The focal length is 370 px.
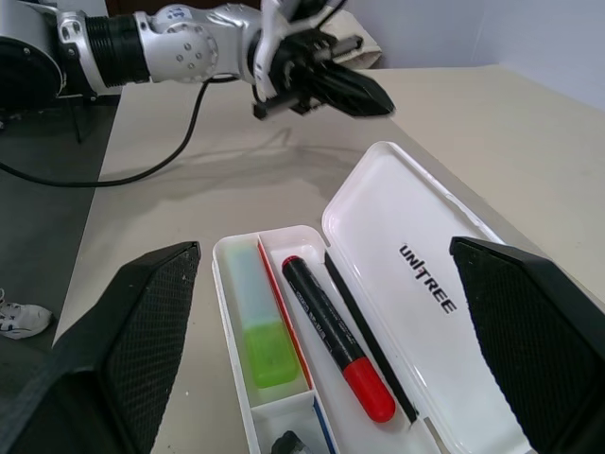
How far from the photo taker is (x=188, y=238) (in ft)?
1.037

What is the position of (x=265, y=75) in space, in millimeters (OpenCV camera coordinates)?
(-26, -122, 304)

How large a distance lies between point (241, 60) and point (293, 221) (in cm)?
14.8

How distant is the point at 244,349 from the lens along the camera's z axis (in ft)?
0.778

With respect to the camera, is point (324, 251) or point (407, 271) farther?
point (324, 251)

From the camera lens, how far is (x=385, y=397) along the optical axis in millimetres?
202

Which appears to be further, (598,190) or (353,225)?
(598,190)

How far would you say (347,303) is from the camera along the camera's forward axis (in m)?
0.259

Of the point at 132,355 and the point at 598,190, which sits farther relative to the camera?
the point at 598,190

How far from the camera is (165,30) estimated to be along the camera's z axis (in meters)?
0.299

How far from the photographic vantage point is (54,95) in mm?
280

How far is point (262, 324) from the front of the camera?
0.790 feet

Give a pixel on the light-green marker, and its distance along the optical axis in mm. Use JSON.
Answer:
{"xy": [267, 350], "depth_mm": 226}

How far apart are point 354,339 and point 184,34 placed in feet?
0.879

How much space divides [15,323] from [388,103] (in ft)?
4.236

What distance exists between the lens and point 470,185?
414 mm

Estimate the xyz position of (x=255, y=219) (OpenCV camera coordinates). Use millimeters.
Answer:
(-37, -5, 341)
